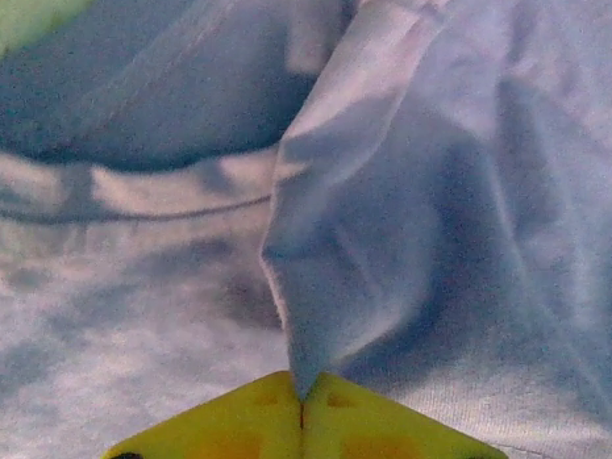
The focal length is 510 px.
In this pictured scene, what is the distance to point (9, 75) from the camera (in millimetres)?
92

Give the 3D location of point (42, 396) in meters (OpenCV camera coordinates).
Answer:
(-0.058, 0.037, 0.112)

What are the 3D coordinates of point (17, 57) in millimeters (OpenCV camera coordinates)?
(-54, -32, 92)

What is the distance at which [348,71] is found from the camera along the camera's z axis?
0.117 meters

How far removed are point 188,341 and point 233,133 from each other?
0.052m

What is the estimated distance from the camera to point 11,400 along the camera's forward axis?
109 mm

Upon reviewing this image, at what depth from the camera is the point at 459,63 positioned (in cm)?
14.0

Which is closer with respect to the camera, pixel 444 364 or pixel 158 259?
pixel 158 259

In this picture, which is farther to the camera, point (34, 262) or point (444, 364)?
point (444, 364)

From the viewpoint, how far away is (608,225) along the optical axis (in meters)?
0.193

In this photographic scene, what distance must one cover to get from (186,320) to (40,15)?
2.85 inches

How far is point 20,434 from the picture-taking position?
0.112m

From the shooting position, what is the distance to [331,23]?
0.398 feet

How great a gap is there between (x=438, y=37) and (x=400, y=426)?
0.331ft

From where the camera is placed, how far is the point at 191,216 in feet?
0.385

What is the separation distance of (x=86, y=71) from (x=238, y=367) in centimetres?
8.1

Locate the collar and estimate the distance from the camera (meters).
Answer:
(137, 70), 0.103 meters
